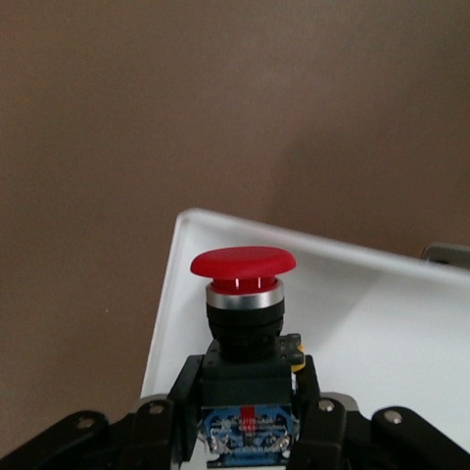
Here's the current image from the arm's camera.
The camera sees the red cap at a depth of 5.1 in.
The span of the red cap along its longest direction is 1.4 in.
